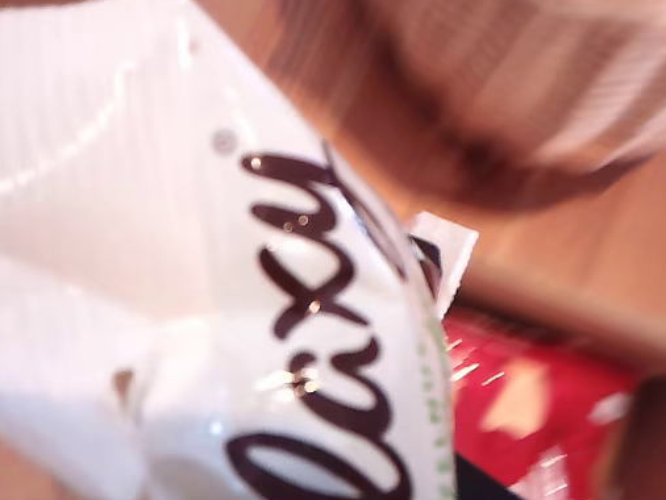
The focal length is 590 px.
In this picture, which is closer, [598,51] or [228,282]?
[228,282]

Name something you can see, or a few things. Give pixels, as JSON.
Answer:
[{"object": "red-and-orange bag", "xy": [528, 411]}]

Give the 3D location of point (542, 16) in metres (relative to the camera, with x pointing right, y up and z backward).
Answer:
(0.071, 0.079, -0.207)

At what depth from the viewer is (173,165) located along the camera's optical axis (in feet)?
0.21

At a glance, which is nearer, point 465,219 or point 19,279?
point 19,279

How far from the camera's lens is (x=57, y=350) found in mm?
59

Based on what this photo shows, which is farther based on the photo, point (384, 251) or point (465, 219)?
point (465, 219)

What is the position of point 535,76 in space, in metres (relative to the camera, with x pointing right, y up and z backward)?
(0.073, 0.063, -0.222)

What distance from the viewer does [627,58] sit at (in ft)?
0.70

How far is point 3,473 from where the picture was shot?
0.20 meters

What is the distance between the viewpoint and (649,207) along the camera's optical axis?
1.113ft

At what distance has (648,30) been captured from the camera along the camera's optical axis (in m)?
0.21

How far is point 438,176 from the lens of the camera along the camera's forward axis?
30.0cm

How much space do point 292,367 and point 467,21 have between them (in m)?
0.19

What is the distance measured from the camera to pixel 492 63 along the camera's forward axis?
0.22 meters

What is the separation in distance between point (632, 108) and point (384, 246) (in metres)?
0.19

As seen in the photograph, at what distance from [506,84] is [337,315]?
0.616 ft

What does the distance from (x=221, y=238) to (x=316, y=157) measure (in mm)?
14
